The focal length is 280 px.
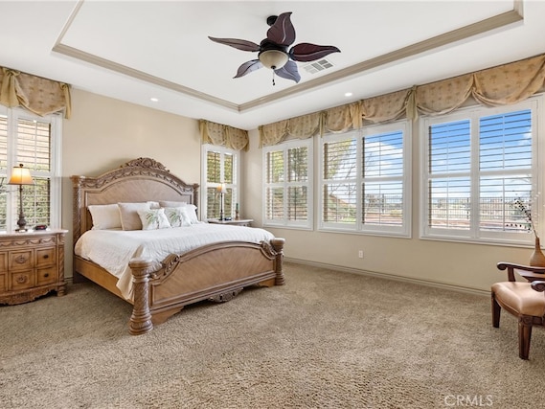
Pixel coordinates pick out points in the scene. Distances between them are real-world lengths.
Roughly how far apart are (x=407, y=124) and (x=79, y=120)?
4.78 meters

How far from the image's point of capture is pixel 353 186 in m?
4.75

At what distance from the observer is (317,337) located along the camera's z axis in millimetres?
2416

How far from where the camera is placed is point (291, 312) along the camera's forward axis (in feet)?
9.71

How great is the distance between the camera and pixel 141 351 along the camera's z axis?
219 centimetres

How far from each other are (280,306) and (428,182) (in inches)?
106

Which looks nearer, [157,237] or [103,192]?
[157,237]

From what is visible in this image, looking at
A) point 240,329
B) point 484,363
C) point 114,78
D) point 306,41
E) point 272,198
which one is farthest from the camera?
point 272,198

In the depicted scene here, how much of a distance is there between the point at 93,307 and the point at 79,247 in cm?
112

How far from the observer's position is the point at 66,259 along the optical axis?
395cm

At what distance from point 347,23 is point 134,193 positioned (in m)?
3.79

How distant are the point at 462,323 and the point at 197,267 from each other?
8.77 ft

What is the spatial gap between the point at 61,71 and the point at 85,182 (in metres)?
1.45

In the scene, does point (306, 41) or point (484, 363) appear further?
point (306, 41)

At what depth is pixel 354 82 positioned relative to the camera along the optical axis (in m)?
3.87

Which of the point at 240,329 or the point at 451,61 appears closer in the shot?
the point at 240,329

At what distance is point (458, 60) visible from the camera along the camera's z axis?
10.6 feet

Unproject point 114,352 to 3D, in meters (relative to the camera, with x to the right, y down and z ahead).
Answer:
(-1.20, 1.13, 2.16)

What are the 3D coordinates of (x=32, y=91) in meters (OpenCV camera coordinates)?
(-3.11, -1.46, 3.69)

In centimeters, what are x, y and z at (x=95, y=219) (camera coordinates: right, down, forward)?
(-246, 21, 395)

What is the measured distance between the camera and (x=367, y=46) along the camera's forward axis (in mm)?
3151

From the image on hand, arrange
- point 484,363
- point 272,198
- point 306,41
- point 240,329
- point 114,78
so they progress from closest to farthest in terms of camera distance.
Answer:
point 484,363 → point 240,329 → point 306,41 → point 114,78 → point 272,198

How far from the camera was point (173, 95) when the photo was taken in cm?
430
